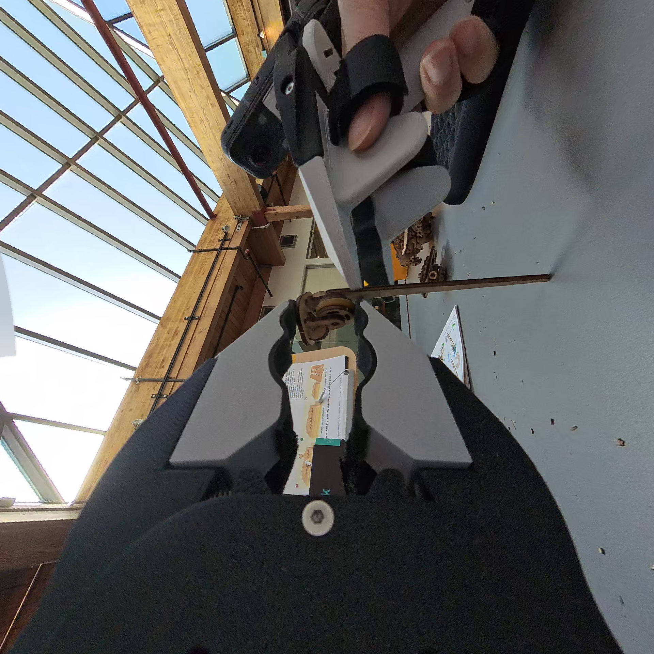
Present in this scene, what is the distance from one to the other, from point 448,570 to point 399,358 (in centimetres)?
5.7

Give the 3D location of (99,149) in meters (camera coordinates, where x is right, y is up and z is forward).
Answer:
(-3.554, 2.777, 4.289)

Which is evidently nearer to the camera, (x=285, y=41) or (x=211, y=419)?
(x=211, y=419)

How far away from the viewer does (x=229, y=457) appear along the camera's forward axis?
2.52 inches

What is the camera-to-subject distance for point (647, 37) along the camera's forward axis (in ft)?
0.26

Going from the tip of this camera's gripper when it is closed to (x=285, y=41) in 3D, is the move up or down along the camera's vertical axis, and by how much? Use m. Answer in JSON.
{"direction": "up", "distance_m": 0.136}

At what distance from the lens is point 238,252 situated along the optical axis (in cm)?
472.8

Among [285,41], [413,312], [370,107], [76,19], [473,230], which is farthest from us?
[76,19]

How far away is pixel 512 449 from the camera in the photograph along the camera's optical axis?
6.5cm

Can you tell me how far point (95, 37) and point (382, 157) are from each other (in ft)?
25.37

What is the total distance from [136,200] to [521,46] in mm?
5799

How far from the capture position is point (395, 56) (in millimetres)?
118

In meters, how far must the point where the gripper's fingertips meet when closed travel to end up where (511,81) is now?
0.17

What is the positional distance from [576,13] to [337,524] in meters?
0.20

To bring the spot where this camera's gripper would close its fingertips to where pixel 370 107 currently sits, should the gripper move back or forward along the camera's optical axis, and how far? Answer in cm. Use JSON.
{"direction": "back", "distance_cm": 3.1}

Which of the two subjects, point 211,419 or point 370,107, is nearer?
point 211,419

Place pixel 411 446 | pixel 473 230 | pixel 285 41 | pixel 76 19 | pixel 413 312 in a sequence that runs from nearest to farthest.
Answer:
pixel 411 446 → pixel 285 41 → pixel 473 230 → pixel 413 312 → pixel 76 19

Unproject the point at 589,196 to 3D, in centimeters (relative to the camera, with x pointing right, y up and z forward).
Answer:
(9.8, 4.9, 10.3)

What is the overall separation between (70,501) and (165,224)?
4078 millimetres

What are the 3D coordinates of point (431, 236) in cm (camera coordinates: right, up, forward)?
(14.3, 12.4, 37.7)

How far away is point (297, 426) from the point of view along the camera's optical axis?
2.008 feet

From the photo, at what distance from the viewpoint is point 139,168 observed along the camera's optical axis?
4.64m

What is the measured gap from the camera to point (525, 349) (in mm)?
146

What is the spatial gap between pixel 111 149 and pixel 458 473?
6.24 metres

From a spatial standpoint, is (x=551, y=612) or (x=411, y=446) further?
(x=411, y=446)

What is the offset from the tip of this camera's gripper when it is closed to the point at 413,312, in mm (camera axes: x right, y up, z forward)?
(178, 15, 408)

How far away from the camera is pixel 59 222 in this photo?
3.64 m
